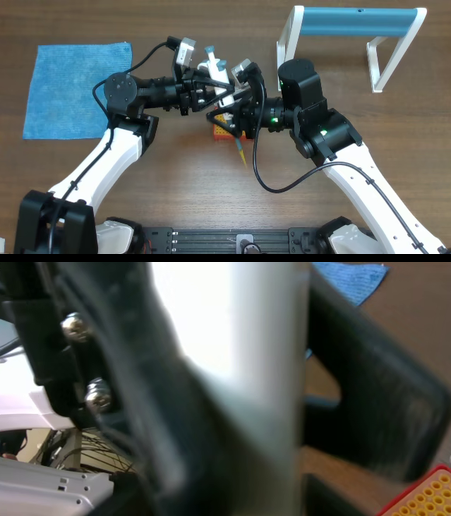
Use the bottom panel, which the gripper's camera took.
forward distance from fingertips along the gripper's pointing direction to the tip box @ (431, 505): 8 cm
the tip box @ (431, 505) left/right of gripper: right
